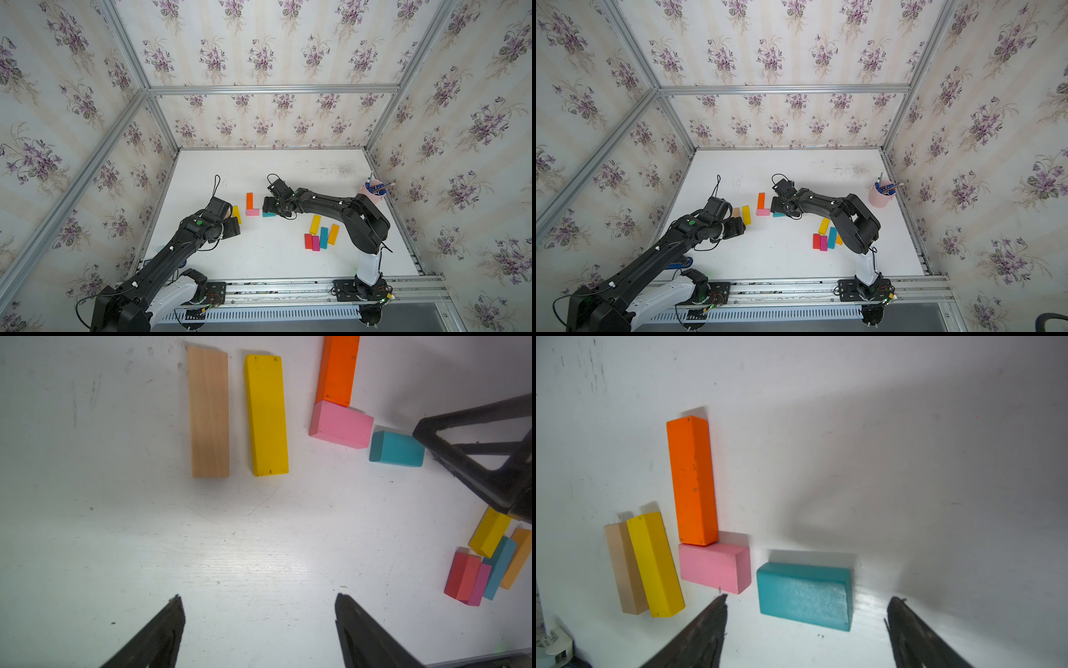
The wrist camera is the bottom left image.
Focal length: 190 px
Q: Let me know whether the yellow bar located at (266, 415) exceeds 0.017 m in width. Return a boolean.
A: True
